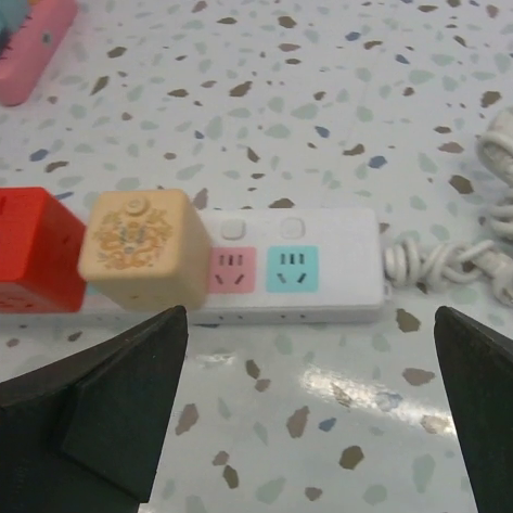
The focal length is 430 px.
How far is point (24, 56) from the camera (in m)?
0.384
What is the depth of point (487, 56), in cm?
40.8
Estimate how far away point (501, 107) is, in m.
0.380
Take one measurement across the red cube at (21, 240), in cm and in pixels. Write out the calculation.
Actual size ≈ 7.6 cm
Endpoints: (21, 188), (21, 312)
Size in pixels = 312 - 188 = 124 px
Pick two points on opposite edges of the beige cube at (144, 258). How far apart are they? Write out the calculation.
Actual size ≈ 7.2 cm
Endpoints: (144, 191), (144, 310)
Size in pixels = 310 - 191 = 119 px
